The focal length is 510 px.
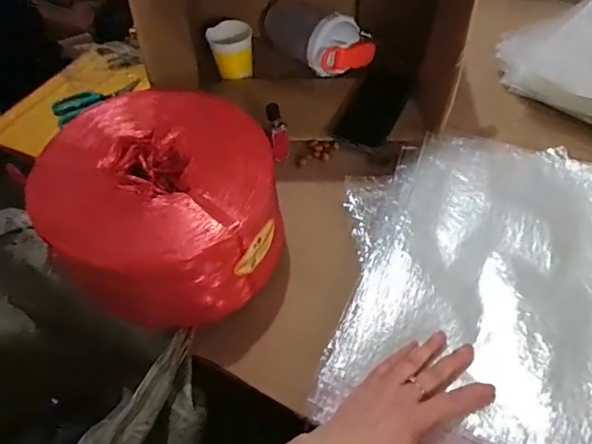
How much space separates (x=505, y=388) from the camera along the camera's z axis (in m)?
0.476

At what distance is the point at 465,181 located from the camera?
0.625 m

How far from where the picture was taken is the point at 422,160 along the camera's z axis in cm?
65.3

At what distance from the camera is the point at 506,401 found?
0.469 metres

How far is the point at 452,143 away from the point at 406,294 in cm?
23.9

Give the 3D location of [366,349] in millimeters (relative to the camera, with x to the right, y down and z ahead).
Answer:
(72, 130, 518)

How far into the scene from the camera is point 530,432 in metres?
0.449

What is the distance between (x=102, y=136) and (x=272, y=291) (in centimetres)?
26.6

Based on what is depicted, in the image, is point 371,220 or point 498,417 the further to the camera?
point 371,220

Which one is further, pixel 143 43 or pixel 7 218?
pixel 7 218

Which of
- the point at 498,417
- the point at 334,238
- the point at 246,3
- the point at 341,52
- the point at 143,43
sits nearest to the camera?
the point at 498,417

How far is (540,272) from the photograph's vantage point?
0.549m

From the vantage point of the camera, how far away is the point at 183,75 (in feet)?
2.425

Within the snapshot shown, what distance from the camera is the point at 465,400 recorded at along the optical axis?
0.471 meters

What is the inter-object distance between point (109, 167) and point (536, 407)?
505 millimetres

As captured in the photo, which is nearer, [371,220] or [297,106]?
[371,220]

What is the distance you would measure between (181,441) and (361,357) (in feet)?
0.681

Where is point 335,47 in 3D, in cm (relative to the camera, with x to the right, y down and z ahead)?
(5.9, -26.3, 76.0)

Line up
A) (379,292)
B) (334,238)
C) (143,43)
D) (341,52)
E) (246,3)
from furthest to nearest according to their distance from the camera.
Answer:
(246,3) > (341,52) > (334,238) > (143,43) > (379,292)

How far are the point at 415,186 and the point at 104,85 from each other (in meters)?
0.622

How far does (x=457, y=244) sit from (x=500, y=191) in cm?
9.6

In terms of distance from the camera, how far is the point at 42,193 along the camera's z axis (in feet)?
1.855

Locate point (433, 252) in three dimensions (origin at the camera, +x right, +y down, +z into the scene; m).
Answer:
(0.155, 0.035, 0.570)
